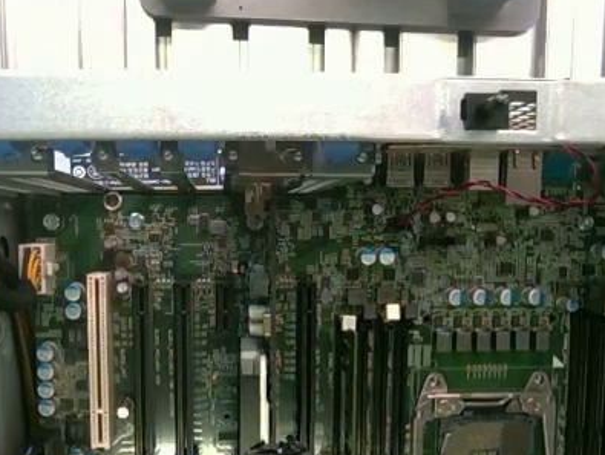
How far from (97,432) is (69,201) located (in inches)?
4.46

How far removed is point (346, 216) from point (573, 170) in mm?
116

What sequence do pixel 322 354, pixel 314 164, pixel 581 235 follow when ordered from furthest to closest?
pixel 581 235 > pixel 322 354 > pixel 314 164

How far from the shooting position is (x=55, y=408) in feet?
0.926

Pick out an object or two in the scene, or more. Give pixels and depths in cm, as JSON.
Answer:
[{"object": "motherboard", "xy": [219, 293], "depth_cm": 29.5}]

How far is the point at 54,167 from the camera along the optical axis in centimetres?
18.4

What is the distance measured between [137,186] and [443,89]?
15.5cm

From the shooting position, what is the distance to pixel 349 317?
28.5 cm

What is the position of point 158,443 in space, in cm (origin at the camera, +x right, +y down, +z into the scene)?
(-7.3, 10.9, 29.2)

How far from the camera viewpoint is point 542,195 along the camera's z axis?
31.9 cm

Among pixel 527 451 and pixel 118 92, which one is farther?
pixel 527 451

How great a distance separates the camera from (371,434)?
0.306 meters

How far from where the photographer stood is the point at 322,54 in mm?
327

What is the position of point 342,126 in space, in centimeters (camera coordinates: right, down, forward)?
(1.0, -2.5, 15.4)

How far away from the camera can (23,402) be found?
284mm

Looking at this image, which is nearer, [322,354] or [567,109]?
[567,109]

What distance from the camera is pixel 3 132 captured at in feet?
0.471

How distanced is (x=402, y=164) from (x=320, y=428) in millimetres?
137
